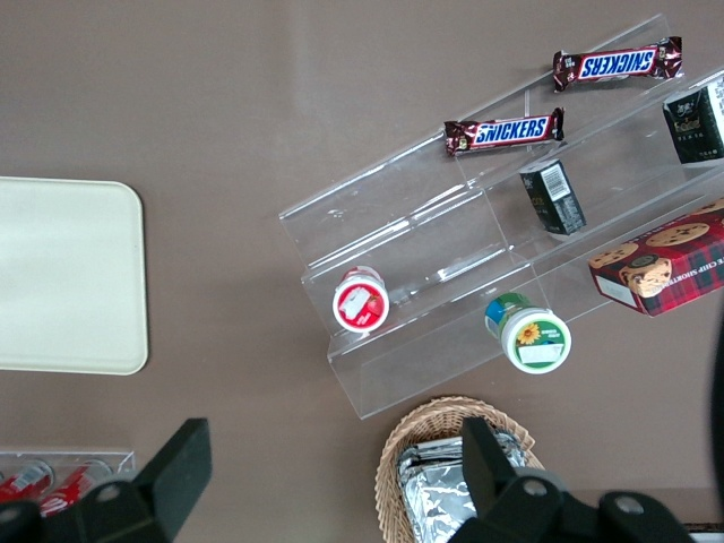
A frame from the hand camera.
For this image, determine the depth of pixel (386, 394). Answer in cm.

51.2 centimeters

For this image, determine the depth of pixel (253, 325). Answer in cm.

60.0 centimeters

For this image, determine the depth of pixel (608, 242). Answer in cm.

55.6 centimeters

